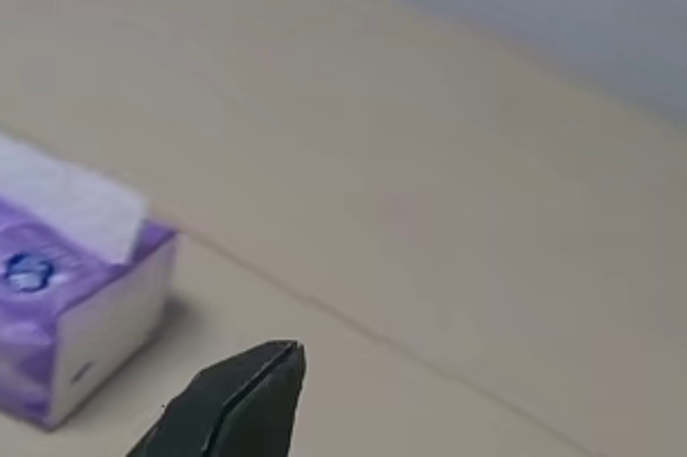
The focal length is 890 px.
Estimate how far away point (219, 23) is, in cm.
79.3
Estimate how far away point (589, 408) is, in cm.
49.8
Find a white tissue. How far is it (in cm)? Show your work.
Pixel: (79, 203)
Edges: (12, 204), (39, 151)
Apparent size = √((39 - 12)² + (204 - 151)²) = 59 px
Actual size ≈ 2.5 cm
Distance = focal length · actual size / apparent size = 890 · 2.5 / 59 = 37.7 cm
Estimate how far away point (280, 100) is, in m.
0.70
